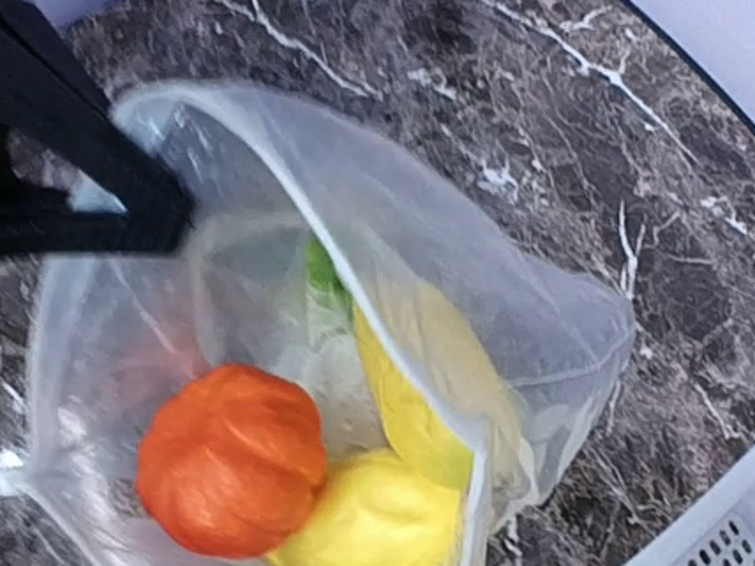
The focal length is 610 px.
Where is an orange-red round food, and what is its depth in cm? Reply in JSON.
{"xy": [231, 452], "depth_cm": 20.6}
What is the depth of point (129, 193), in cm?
13.4
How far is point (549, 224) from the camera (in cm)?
38.8
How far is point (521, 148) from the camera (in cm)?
41.3
